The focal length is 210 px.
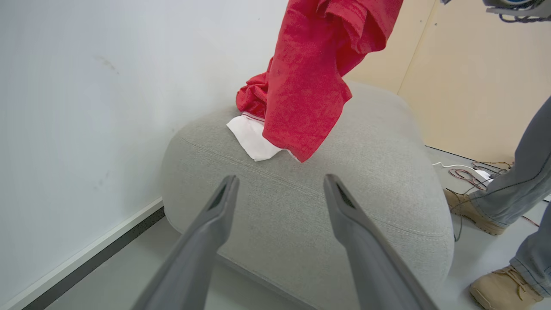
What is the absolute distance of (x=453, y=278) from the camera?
565mm

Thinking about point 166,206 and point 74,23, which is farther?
point 166,206

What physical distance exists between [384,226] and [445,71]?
1.30 metres

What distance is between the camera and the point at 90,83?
0.35 m

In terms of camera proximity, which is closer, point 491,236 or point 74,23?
point 74,23

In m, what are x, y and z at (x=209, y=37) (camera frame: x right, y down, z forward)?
(-0.177, -0.340, 0.553)

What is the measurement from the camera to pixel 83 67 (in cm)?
33.1

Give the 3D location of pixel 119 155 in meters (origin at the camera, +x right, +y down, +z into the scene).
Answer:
(-0.333, -0.018, 0.438)

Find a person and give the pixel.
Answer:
(517, 184)

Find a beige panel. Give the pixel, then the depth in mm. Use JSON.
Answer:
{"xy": [473, 86], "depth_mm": 1090}

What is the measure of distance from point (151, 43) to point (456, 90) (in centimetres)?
145.9

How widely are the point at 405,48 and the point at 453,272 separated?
1138 millimetres

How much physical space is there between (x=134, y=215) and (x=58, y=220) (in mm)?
163

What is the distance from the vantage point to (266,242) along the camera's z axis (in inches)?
14.04

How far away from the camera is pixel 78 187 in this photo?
1.258ft

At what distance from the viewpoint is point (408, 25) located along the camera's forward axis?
3.607ft

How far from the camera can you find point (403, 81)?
121.7 centimetres

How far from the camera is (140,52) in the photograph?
408 millimetres

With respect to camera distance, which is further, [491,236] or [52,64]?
[491,236]
